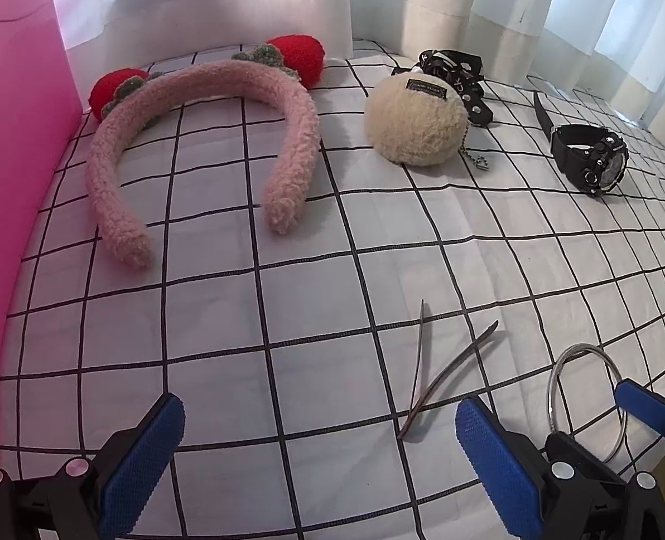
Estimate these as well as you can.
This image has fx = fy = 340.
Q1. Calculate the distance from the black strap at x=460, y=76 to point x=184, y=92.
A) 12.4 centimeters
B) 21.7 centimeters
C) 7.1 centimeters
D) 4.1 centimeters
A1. B) 21.7 centimeters

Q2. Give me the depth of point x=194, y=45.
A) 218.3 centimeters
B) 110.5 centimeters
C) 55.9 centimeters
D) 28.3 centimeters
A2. D) 28.3 centimeters

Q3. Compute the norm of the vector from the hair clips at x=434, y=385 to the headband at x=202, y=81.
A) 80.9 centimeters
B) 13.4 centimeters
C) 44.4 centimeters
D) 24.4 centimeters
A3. D) 24.4 centimeters

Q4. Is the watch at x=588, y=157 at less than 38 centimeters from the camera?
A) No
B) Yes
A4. B) Yes

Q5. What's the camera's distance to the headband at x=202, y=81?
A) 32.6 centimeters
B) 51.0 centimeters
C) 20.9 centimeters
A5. C) 20.9 centimeters

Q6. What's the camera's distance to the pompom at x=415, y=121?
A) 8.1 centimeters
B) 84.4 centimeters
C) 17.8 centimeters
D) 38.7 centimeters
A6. C) 17.8 centimeters

